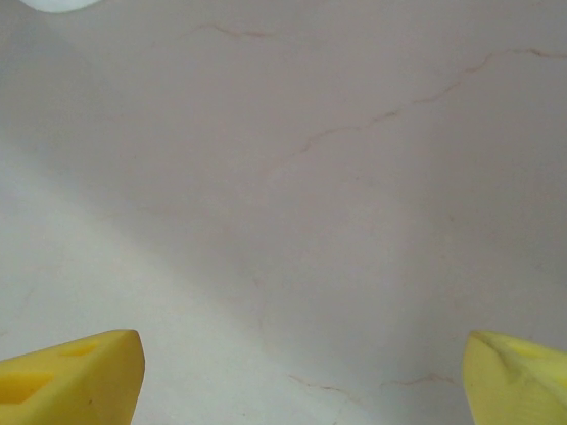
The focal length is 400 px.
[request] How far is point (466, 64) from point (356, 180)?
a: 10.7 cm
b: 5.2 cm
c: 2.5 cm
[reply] a
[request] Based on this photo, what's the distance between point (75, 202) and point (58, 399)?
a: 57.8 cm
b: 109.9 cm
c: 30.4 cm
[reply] c
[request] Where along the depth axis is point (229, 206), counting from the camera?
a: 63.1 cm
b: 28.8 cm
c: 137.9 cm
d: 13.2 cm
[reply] b
